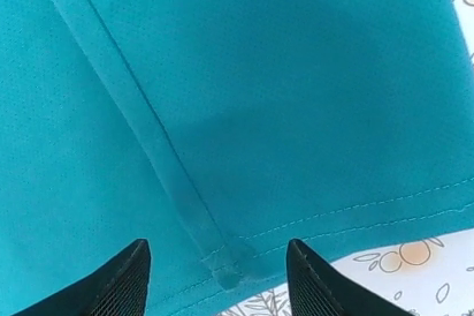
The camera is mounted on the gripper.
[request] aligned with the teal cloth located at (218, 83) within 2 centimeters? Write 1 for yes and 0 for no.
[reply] 0
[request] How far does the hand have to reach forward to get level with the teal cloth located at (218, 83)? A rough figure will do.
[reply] ~4 centimeters
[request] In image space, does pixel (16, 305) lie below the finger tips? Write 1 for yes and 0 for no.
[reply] 1
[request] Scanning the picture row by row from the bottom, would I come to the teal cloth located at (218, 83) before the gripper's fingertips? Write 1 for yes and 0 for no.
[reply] 0
